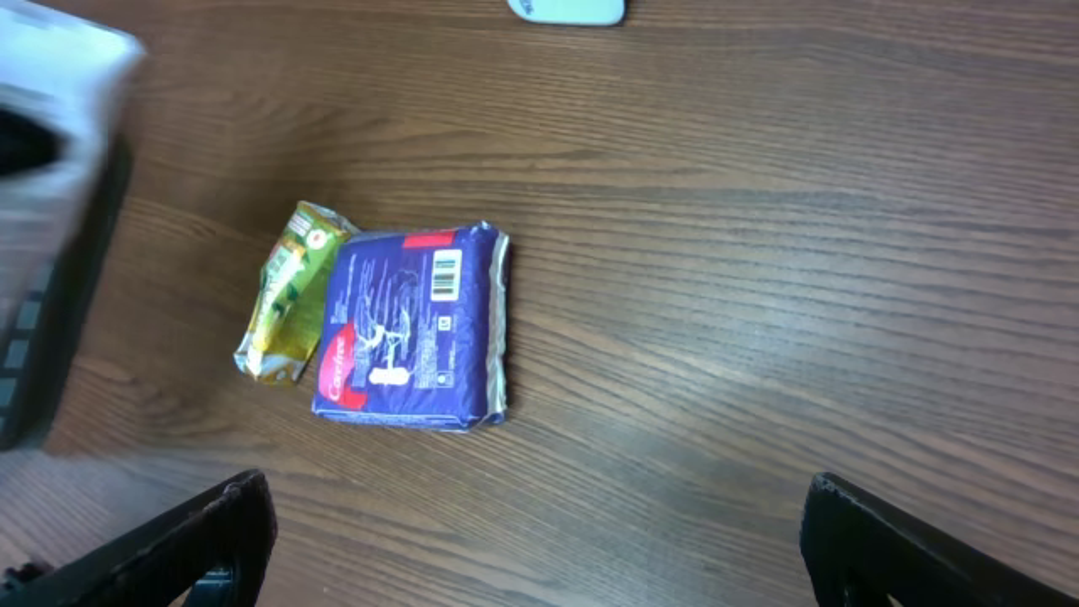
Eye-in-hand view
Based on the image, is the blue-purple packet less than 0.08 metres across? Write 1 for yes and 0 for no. 0
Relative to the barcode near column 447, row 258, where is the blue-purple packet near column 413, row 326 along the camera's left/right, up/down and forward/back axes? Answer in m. left: 0.021; down: 0.042; back: 0.001
